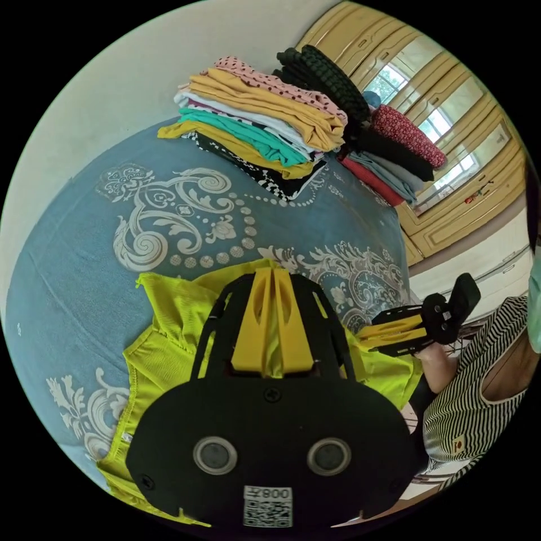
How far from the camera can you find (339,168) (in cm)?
65.6

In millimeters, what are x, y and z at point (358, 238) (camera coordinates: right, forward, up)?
(290, 476, 129)

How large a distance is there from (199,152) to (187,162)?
6.5cm

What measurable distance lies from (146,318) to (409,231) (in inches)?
83.00

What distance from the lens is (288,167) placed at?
0.322 m

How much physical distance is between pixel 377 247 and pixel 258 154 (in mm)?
504

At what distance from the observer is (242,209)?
13.18 inches

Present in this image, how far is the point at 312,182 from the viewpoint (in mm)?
491

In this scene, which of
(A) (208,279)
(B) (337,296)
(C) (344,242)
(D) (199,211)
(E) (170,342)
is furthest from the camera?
(C) (344,242)

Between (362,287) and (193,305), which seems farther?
(362,287)

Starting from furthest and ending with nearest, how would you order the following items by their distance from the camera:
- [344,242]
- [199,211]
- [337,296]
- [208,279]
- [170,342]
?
[344,242]
[337,296]
[199,211]
[208,279]
[170,342]

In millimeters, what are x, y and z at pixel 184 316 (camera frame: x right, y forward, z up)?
(-120, 195, -55)

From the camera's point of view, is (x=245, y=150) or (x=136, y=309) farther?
(x=245, y=150)

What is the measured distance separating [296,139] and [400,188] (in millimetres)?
793

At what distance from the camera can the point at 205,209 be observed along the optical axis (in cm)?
30.0

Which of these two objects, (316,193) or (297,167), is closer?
(297,167)

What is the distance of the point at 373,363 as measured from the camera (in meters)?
0.328

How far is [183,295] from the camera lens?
0.657 ft

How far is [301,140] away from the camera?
0.841 ft

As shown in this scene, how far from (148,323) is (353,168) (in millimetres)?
1049

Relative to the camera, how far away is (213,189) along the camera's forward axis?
325mm

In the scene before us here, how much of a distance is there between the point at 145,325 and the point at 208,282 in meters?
0.127

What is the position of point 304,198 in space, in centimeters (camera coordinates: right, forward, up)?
(9.8, 43.7, 23.6)
